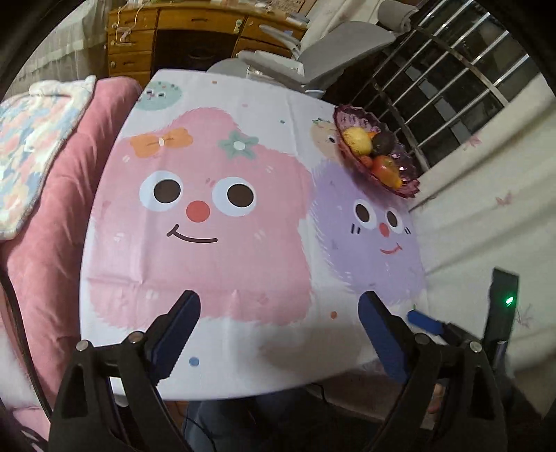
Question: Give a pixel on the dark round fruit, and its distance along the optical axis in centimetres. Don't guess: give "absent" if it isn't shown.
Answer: (384, 142), 41 cm

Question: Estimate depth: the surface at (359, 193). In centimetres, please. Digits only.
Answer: 43

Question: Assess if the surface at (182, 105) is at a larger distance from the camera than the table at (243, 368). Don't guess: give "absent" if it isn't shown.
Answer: yes

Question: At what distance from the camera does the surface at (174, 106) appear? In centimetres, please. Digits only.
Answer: 33

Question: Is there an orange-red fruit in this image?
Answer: yes

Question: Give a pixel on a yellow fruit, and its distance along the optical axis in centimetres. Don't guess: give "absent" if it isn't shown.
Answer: (358, 138), 38 cm

